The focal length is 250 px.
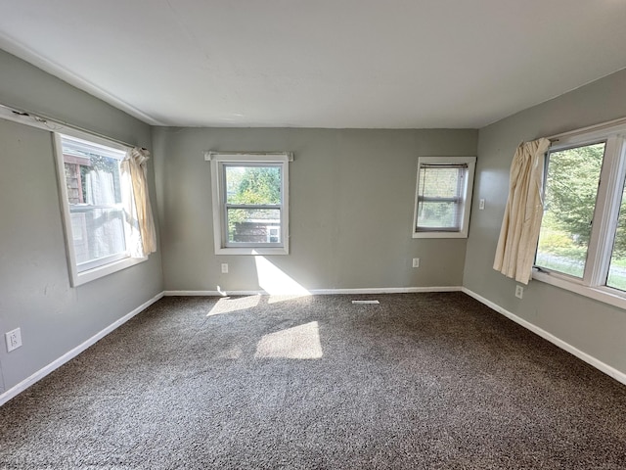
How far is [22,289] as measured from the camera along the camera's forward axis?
168cm

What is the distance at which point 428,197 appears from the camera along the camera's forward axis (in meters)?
3.41

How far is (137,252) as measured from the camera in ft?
8.93

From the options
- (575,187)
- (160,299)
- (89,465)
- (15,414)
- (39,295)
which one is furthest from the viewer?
(160,299)

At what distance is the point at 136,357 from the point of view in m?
2.06

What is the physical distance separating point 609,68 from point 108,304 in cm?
455

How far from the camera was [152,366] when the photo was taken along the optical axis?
1951 millimetres

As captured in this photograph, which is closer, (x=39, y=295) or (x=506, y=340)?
(x=39, y=295)

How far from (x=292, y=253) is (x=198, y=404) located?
6.70 ft

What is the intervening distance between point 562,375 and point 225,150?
390cm

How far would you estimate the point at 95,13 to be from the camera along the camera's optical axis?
1.22m

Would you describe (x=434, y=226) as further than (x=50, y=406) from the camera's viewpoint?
Yes

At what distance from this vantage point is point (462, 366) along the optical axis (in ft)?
6.46

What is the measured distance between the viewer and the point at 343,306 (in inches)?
121

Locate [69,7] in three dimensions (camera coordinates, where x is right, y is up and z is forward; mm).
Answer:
(-1166, 1091, 1189)

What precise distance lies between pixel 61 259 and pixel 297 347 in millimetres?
2024

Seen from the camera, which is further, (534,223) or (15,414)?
(534,223)

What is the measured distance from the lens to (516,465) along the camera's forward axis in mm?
1222

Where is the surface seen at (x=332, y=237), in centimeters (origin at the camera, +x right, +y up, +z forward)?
(26, -3, 339)

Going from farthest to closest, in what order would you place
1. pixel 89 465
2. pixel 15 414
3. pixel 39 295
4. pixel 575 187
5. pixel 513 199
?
pixel 513 199 → pixel 575 187 → pixel 39 295 → pixel 15 414 → pixel 89 465

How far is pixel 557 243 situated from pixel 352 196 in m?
2.11

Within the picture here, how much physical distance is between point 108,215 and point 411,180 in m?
3.54

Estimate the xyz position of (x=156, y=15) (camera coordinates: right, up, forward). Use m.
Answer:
(-0.79, 1.10, 1.25)
